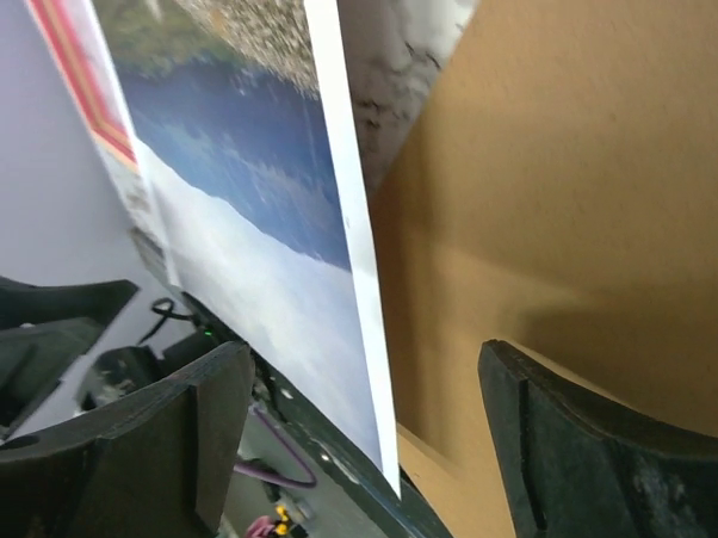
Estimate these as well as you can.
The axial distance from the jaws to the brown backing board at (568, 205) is 1.1 centimetres.
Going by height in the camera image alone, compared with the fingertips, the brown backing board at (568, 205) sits higher.
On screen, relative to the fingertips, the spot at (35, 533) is lower.
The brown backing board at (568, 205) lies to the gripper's right.
